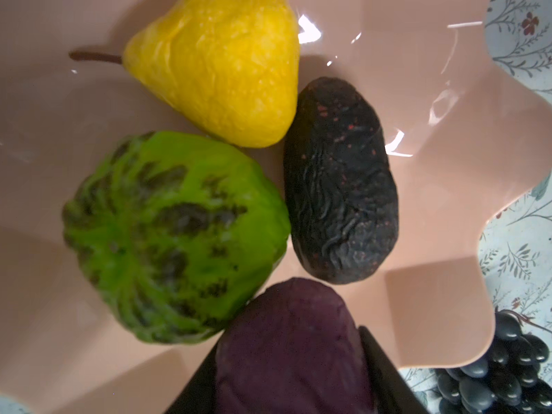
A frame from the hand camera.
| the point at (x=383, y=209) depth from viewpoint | 3.6 inches |
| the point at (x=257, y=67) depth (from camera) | 2.9 inches |
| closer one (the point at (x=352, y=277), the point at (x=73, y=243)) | The point at (x=73, y=243) |
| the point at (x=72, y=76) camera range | 3.7 inches |
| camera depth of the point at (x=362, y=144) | 3.6 inches |
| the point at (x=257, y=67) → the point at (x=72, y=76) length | 2.9 inches |
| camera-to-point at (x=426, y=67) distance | 4.2 inches |
